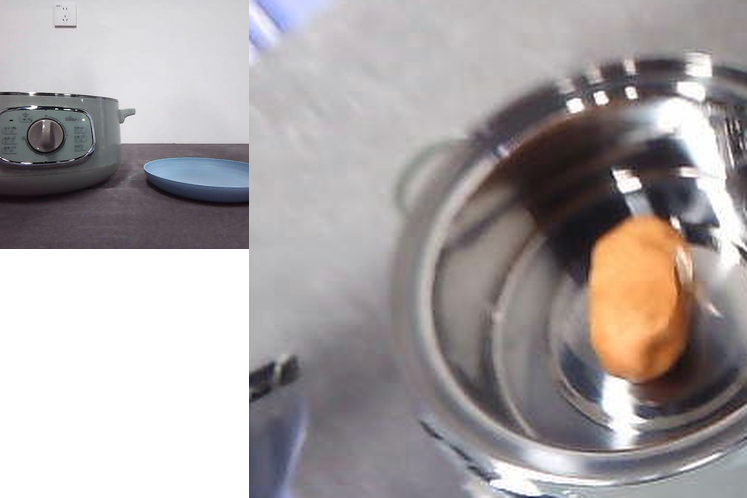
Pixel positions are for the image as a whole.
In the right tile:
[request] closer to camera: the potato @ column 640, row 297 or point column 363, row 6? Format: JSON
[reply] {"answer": "potato @ column 640, row 297"}
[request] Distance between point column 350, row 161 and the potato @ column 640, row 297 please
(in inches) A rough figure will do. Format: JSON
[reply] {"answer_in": 14}
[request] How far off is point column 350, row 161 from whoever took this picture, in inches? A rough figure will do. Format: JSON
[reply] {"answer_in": 27}
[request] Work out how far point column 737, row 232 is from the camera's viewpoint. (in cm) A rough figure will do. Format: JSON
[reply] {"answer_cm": 47}
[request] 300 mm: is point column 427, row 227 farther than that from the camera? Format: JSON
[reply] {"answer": true}
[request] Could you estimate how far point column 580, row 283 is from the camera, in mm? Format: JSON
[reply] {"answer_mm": 506}
